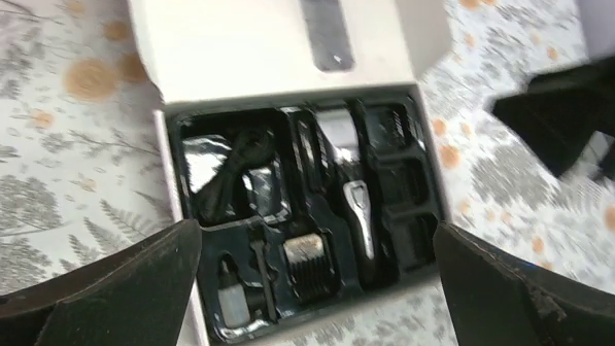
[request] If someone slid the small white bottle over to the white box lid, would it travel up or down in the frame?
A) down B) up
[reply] B) up
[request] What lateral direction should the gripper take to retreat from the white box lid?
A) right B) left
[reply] A) right
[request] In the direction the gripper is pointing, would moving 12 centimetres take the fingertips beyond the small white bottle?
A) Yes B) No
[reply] A) Yes
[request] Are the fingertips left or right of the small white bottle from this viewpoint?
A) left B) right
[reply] B) right
